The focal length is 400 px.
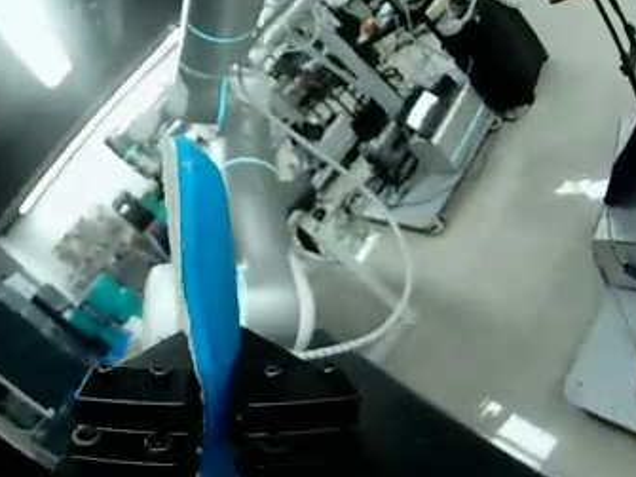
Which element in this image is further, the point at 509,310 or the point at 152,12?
the point at 152,12

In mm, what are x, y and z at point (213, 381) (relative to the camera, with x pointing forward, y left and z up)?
(91, 23, -35)

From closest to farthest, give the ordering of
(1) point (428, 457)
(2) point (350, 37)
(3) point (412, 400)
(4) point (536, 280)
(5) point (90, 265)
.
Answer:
(1) point (428, 457) → (3) point (412, 400) → (4) point (536, 280) → (2) point (350, 37) → (5) point (90, 265)

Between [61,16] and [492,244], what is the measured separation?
371.1 cm

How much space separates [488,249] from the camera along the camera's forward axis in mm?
1539

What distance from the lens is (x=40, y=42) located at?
2.111 meters

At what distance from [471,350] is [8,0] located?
2.825m

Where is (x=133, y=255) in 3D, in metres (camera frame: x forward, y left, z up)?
(4.662, 2.284, -0.253)

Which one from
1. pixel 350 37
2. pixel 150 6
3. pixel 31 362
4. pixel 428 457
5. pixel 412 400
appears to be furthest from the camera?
pixel 150 6

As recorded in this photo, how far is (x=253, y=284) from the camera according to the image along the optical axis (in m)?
0.387

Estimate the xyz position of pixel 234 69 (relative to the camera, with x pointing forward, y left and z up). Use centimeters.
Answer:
(37.6, 8.0, 17.2)

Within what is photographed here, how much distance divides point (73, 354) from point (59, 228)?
3.444 meters

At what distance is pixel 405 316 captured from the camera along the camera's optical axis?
63.64 inches

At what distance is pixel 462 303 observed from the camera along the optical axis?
1.481m

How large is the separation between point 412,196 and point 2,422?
13.126ft

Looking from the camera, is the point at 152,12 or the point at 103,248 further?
the point at 103,248

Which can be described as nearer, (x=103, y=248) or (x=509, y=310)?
(x=509, y=310)

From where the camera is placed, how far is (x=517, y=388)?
1057mm

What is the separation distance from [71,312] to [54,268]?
3.236m

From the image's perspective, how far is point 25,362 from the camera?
1.471 meters

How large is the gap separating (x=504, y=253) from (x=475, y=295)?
0.195m

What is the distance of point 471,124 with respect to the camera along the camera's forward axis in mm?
1869

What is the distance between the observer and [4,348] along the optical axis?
4.678 feet
